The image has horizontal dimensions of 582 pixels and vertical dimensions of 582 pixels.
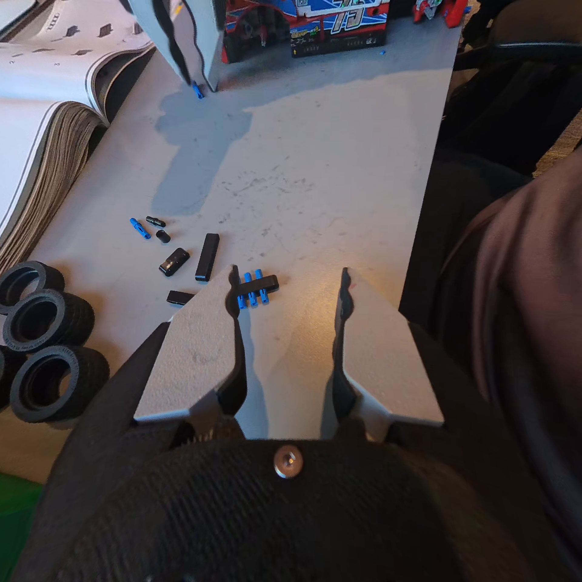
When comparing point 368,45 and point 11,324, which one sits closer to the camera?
point 11,324

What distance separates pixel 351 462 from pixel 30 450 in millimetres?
210

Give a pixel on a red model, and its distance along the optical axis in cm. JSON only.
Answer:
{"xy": [453, 13], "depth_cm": 24.1}

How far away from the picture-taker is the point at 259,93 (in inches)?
9.76

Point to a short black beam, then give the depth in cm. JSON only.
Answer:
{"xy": [175, 262], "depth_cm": 18.0}

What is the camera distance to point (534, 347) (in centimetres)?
15.0

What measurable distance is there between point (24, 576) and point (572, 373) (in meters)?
0.215

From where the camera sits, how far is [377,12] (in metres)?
0.237

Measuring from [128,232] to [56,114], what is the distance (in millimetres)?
124

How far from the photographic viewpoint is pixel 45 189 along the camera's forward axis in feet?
0.685

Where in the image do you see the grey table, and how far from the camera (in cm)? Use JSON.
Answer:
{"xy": [315, 176], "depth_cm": 20.3}

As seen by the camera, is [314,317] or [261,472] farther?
[314,317]

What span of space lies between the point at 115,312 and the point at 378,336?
0.603 ft

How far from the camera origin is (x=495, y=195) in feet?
0.895

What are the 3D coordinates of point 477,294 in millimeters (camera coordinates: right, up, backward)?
(151, -3, -198)

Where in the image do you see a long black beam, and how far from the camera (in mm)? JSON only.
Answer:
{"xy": [207, 256], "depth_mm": 178}

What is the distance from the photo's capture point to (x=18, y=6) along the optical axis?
37.4cm

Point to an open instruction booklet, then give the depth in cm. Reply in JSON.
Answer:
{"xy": [47, 104], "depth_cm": 21.2}

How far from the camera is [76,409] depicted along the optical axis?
0.145 metres

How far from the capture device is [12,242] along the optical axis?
0.635ft

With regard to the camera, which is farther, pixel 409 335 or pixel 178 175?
pixel 178 175

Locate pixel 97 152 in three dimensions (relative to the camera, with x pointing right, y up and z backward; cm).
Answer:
(-19.2, 13.7, -24.2)

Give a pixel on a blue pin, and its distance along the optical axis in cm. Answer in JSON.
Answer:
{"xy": [197, 89], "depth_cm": 25.2}
